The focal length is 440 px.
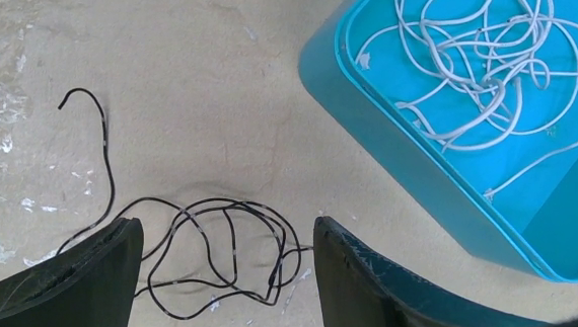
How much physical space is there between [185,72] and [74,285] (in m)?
0.164

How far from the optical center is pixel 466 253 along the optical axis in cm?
28.6

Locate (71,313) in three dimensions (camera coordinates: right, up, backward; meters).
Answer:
(-0.044, -0.031, -0.085)

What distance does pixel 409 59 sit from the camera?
0.263 metres

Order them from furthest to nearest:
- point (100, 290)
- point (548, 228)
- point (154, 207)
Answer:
point (548, 228), point (154, 207), point (100, 290)

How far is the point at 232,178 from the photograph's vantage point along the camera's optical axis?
241 mm

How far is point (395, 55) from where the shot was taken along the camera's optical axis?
26.4 cm

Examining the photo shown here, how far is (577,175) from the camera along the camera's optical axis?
29.4cm

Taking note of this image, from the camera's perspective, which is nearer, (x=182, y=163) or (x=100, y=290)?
(x=100, y=290)

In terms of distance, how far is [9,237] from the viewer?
8.18 inches

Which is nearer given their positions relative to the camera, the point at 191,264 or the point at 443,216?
the point at 191,264

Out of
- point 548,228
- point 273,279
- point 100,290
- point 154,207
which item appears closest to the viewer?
point 100,290

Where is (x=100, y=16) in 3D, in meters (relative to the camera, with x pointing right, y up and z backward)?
(-0.099, 0.077, -0.218)

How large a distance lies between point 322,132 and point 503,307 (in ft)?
0.548

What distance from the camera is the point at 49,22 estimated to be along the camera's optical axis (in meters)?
0.211

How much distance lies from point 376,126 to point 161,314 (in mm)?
151

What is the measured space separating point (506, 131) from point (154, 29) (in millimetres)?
205

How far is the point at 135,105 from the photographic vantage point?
0.736ft

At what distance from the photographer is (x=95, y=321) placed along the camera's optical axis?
0.100 meters

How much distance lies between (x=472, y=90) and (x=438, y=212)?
0.255ft

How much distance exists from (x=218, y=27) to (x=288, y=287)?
151mm

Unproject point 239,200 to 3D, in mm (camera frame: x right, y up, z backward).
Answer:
(-28, -21, -242)

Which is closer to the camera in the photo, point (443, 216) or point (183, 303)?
point (183, 303)
